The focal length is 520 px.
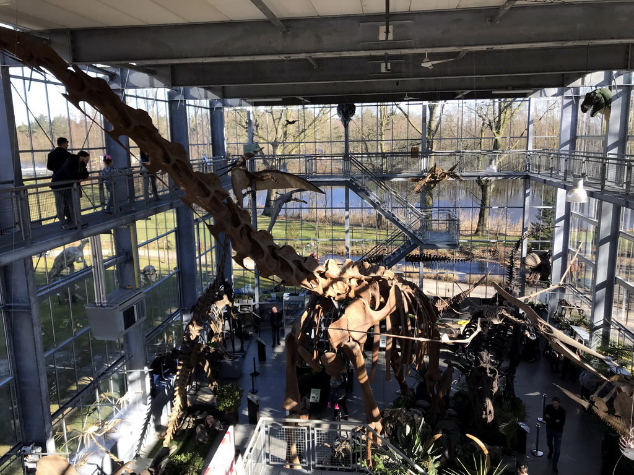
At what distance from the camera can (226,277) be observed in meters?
22.0

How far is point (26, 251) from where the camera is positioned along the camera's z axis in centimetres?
762

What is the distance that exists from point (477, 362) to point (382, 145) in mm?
13987

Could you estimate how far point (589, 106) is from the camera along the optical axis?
12.6 metres

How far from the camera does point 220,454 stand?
7.29 metres

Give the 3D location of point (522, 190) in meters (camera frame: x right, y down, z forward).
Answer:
(11.69, -2.66, 29.66)

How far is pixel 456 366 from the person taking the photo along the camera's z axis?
12.1 meters

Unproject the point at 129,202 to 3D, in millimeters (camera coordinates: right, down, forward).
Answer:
(-4304, -801, 11922)

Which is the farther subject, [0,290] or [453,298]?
[453,298]

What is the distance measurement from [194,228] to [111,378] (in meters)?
7.08

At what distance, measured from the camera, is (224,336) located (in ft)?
54.3

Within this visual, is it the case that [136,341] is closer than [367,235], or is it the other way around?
[136,341]

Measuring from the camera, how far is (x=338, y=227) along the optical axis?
29969 millimetres

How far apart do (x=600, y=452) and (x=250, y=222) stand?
9063mm

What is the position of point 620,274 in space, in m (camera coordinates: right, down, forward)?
(8.70, 1.06, 14.95)

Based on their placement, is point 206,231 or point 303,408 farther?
point 206,231

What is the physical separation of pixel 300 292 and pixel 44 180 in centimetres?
1195

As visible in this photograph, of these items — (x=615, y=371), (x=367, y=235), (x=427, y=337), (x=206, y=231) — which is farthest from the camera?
(x=367, y=235)

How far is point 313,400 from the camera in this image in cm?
1237

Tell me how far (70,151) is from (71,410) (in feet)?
17.6

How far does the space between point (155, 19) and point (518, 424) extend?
32.7ft

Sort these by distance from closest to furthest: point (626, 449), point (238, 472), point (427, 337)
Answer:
1. point (626, 449)
2. point (238, 472)
3. point (427, 337)

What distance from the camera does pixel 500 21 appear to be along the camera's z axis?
7.64m
